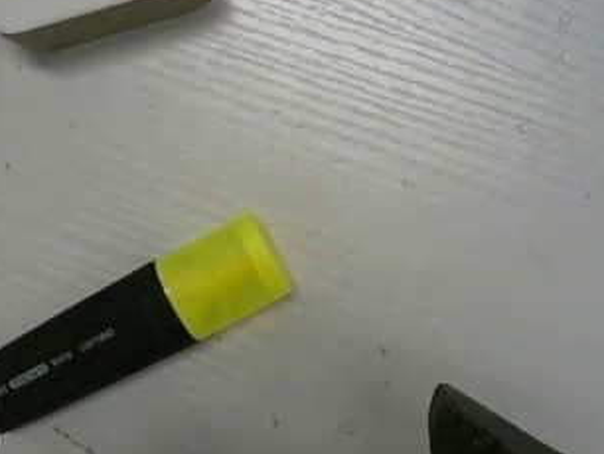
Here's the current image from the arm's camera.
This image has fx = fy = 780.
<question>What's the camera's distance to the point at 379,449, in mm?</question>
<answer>235 millimeters or so.</answer>
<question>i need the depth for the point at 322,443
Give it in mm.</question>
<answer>The point at 322,443 sits about 235 millimeters away.</answer>
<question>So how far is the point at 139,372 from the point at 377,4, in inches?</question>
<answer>Roughly 5.1 inches in a straight line.</answer>
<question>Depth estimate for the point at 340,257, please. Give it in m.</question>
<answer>Maybe 0.233 meters.</answer>
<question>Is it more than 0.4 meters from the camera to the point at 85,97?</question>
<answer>No</answer>
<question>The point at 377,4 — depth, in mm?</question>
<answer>Approximately 230 millimeters.</answer>
